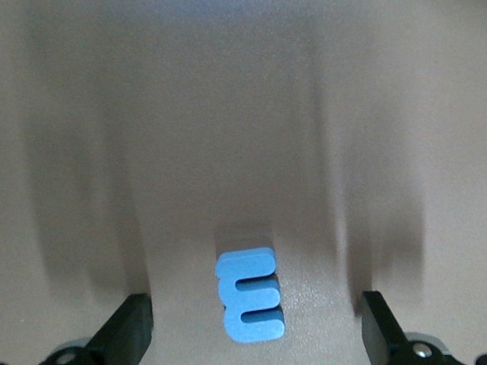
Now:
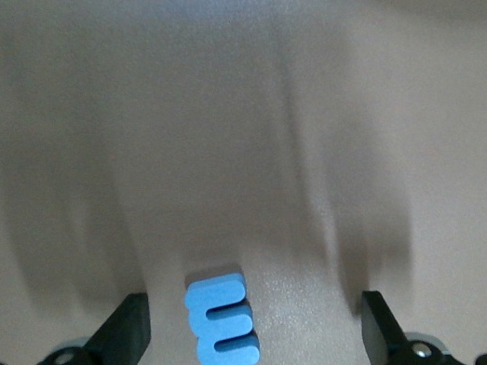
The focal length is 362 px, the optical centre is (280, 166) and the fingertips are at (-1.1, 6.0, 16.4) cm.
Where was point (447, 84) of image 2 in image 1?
out of view
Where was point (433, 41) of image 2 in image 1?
[485, 27]
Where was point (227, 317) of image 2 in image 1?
[256, 289]
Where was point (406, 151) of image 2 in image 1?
[436, 145]
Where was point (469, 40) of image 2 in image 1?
out of view
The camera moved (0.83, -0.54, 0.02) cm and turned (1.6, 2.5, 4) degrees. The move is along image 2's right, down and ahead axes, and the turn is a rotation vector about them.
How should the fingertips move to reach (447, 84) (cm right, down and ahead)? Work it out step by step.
Same point in image 1: out of view, so can't triangulate
Depth by eye: about 14.8 cm
Right of the camera = (x - centre x) * depth / focal length = (447 - 280) * 14.8 / 362 = 6.8 cm
Down from the camera = (y - centre y) * depth / focal length = (84 - 166) * 14.8 / 362 = -3.4 cm
From the fingertips = (right, down, depth) - fingertips = (6.8, -3.4, 14.8) - (-1.1, 6.0, 16.4) = (7.9, -9.4, -1.6) cm
Between the fingers? no
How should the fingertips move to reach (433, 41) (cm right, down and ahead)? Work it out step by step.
Same point in image 1: (485, 27)
Lens distortion: small
Corrected for the turn = (485, 27) rotated by (-1.6, -2.5, -4) degrees = (453, 29)
Shift in x = 453 - 433 = 20 px
Pixels from centre = 453 - 280 = 173 px
Depth = (focal length * move right - pixels from centre * move ahead) / shift = (362 * 0.83 - 173 * 0.02) / 20 = (300.46 - 3.46) / 20 = 297 / 20 = 14.8 cm
Right of the camera = (x - centre x) * depth / focal length = (433 - 280) * 14.8 / 362 = 6.3 cm
Down from the camera = (y - centre y) * depth / focal length = (41 - 166) * 14.8 / 362 = -5.1 cm
From the fingertips = (right, down, depth) - fingertips = (6.3, -5.1, 14.8) - (-1.1, 6.0, 16.4) = (7.4, -11.1, -1.6) cm
Between the fingers? no
